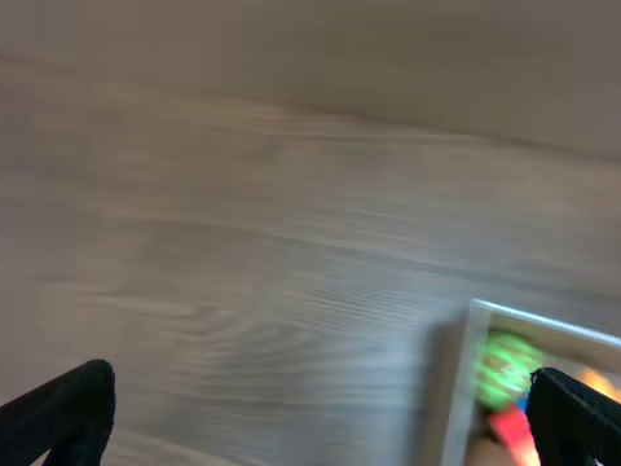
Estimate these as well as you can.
1. is the green ball at pixel 506,366 closer than 40 centimeters to the camera
yes
2. What is the depth value of pixel 470,88 in cm? No need to be exact.
roughly 41 centimeters
3. Depth-wise, how much farther is pixel 44,210 than pixel 584,300 in cm? No need to be exact.
roughly 7 centimeters
4. Is pixel 130,189 out past 100 centimeters from the camera?
no
5. Please report the distance between the lens and pixel 393,190. Measure in cm. No need to be exact.
roughly 46 centimeters
6. Tell me if pixel 519,170 is beyond 100 centimeters from the camera.
no
